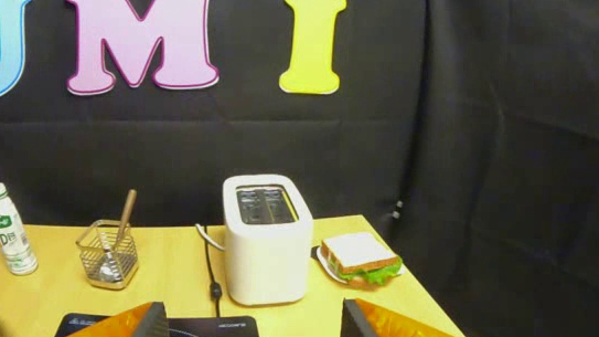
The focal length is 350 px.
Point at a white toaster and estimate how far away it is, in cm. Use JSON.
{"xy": [264, 206], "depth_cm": 55.4}
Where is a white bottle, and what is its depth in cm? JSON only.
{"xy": [3, 214], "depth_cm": 51.5}
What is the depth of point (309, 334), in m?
0.45
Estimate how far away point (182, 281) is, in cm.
58.6
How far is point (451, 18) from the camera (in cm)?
87.9
